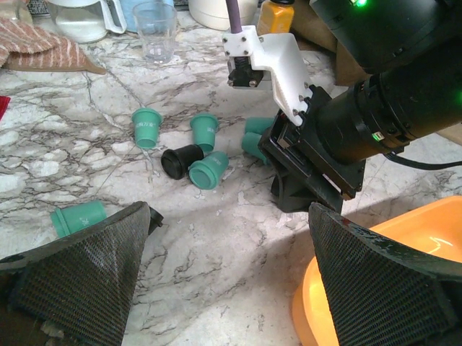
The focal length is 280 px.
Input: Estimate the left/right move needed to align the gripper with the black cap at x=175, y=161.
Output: left by 53 mm
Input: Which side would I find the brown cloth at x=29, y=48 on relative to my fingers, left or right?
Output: left
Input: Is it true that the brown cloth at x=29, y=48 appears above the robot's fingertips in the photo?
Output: yes
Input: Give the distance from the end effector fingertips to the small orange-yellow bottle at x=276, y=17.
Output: roughly 396 mm
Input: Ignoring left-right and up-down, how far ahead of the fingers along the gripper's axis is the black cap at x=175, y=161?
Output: roughly 123 mm
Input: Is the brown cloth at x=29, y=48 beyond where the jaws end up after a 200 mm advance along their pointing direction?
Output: yes
